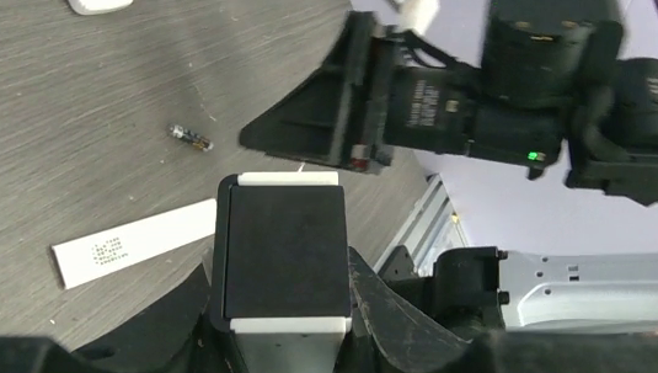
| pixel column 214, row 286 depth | 9 centimeters |
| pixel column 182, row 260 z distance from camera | 41 centimeters |
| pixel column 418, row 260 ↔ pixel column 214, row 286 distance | 67 centimeters |
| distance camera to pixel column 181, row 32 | 47 centimeters |
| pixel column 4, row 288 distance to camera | 30 centimeters |
